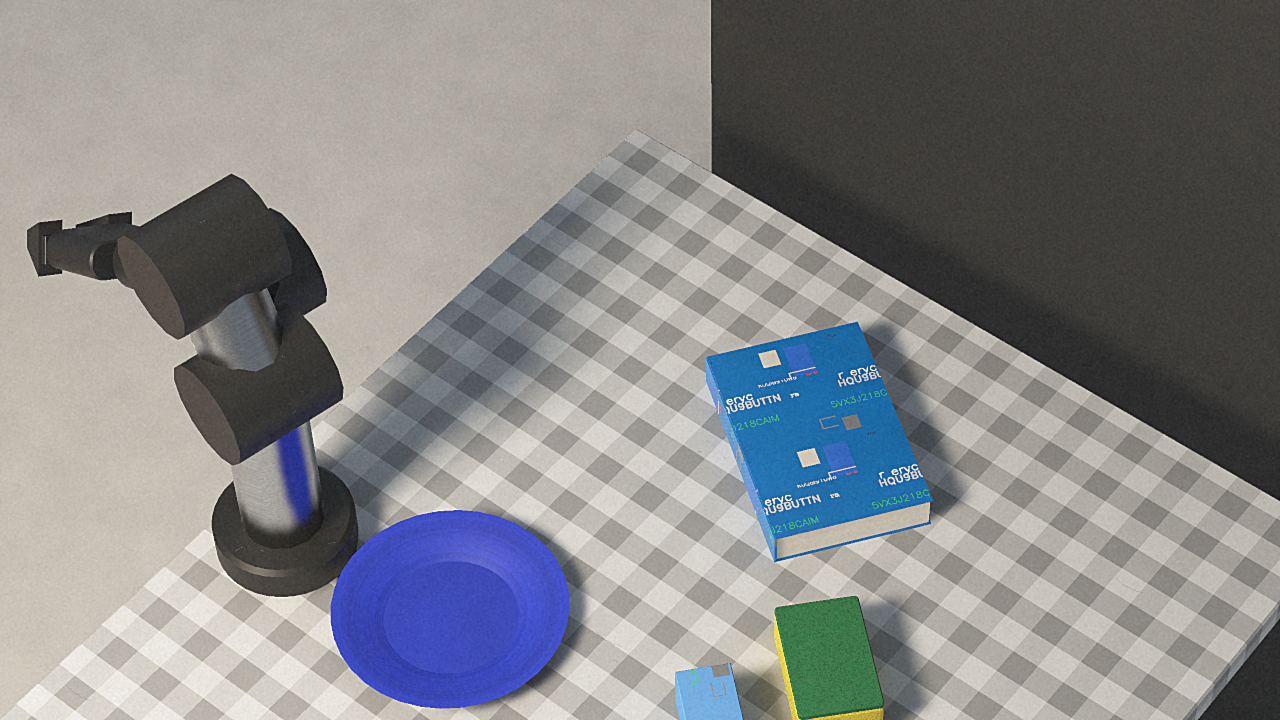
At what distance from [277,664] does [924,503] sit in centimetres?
51.3

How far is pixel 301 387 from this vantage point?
90.91 inches

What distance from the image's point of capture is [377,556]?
2.465 meters

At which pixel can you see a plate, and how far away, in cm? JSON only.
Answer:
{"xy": [449, 609], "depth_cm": 244.4}

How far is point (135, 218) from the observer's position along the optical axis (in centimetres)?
359.4

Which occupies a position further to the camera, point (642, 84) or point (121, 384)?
point (642, 84)

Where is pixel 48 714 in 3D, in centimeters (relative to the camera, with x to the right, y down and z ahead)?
(-44.6, 26.7, 239.7)

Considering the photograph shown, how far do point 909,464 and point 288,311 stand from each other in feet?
1.669

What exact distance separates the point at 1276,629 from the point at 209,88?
149.8 centimetres

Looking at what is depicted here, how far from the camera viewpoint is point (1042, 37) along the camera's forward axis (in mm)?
2517

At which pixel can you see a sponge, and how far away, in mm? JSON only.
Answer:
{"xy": [827, 661], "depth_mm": 2367}

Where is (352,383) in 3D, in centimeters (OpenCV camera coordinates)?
(-31.1, 2.5, 343.9)

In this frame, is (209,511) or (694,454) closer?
(694,454)

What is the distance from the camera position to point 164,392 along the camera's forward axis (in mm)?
3437

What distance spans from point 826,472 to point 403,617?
0.348 m

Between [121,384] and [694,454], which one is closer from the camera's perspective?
[694,454]

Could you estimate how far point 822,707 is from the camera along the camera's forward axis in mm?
2342

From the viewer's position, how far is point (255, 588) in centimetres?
245.2

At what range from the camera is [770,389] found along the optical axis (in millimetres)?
2538
